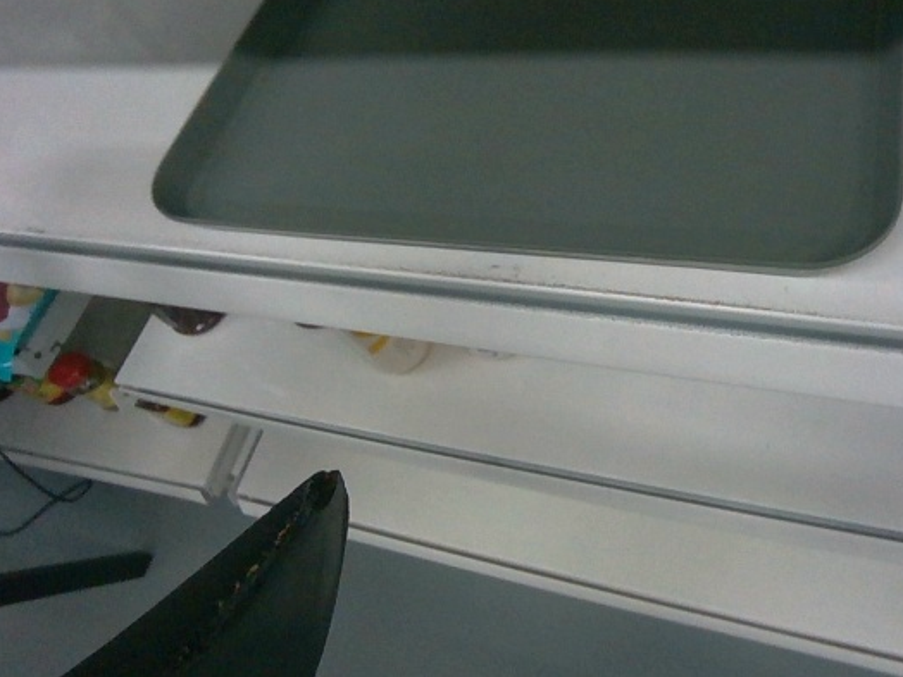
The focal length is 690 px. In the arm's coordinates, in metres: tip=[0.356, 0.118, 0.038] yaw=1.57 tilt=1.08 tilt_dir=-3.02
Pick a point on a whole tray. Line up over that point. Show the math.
Whole tray: at (562, 90)
Going straight down, the gripper lands at: (688, 625)
Gap right in the picture ≈ -0.040 m
Gap up in the picture ≈ 0.244 m
Picture right, in the arm's axes = (cos(yaw), sin(yaw)) = (cos(1.57), sin(1.57)) = (0.001, 1.000)
Picture up, in the arm's axes = (-sin(yaw), cos(yaw)) = (-1.000, 0.001)
Move = gap right × picture right + gap up × picture up = -0.040 × (0.001, 1.000) + 0.244 × (-1.000, 0.001) = (-0.244, -0.040) m
Target = tip + move = (0.356, 0.118) + (-0.244, -0.040) = (0.112, 0.078) m
Length of the move = √((-0.244)² + (-0.040)²) = 0.247 m
Already lined up (within 0.02 m)? 0.247 ≥ 0.02, so no
